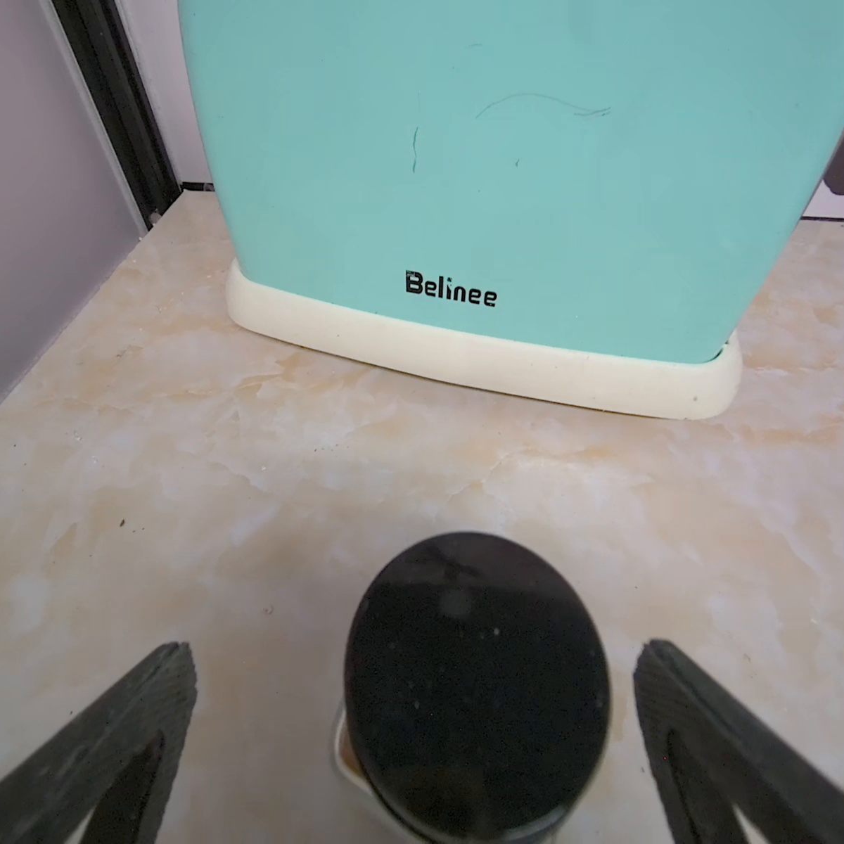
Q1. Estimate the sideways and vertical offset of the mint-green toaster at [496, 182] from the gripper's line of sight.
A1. 1.3 in to the right; 3.1 in up.

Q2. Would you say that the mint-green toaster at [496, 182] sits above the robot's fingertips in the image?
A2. Yes.

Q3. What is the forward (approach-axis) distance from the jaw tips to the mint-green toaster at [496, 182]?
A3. 5.0 in.

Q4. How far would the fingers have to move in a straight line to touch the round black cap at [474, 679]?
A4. 1.1 in.

